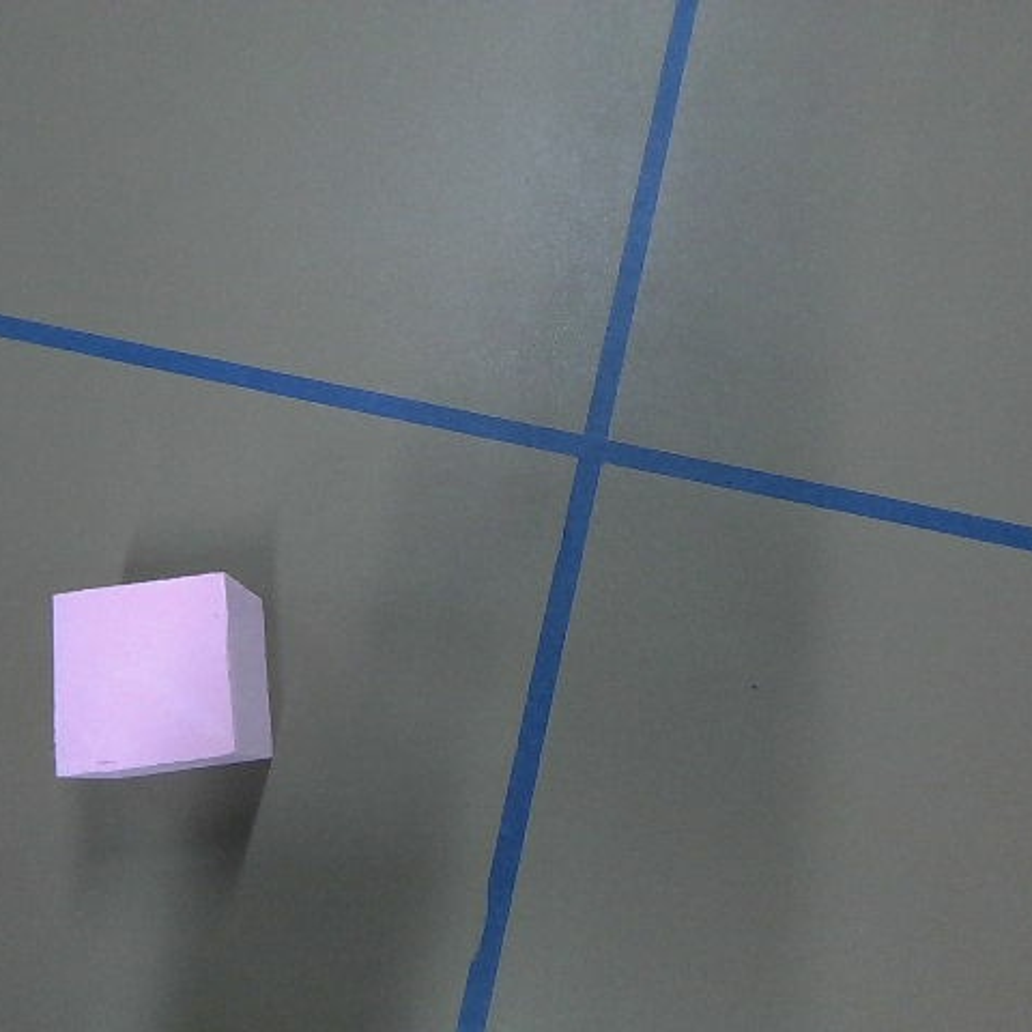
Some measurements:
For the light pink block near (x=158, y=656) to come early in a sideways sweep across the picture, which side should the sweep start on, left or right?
Left.
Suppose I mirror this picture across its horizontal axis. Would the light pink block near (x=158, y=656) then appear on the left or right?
Left.
